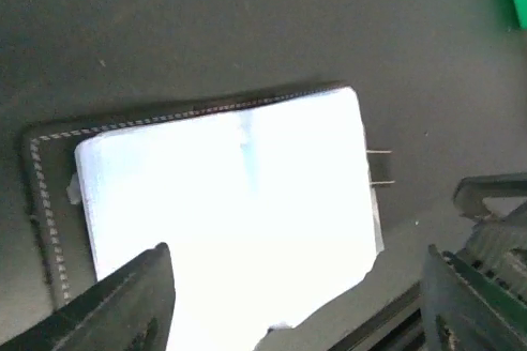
Question: In this wrist-cam shot, is the holder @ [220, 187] on the left or the right side of the fingers?
[A] right [B] left
Answer: B

Question: In this wrist-cam shot, is the sleeves on the left or the right side of the fingers?
[A] right [B] left
Answer: B

Question: Would moving the gripper 5 inches in its pointing direction leave it still before the sleeves?
[A] No [B] Yes
Answer: A

